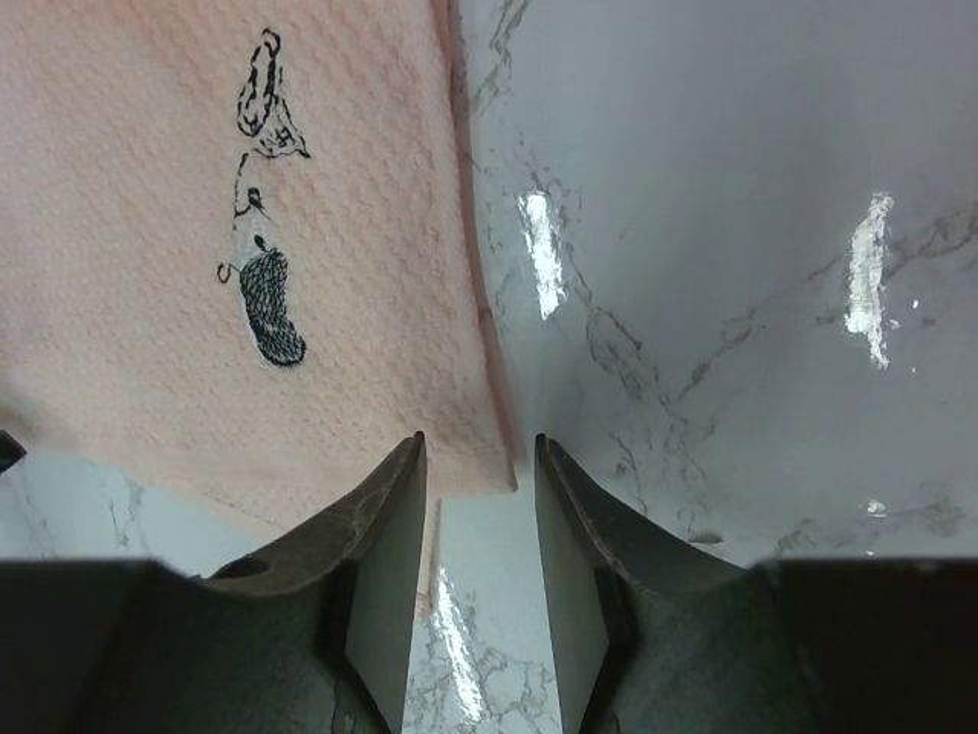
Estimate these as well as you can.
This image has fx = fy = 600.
end effector lateral offset to the small black embroidered motif at (280, 343): Left 5.7 cm
the towel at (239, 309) lateral displacement from the gripper axis: Left 7.0 cm
measured depth of the small black embroidered motif at (280, 343): 17.3 cm
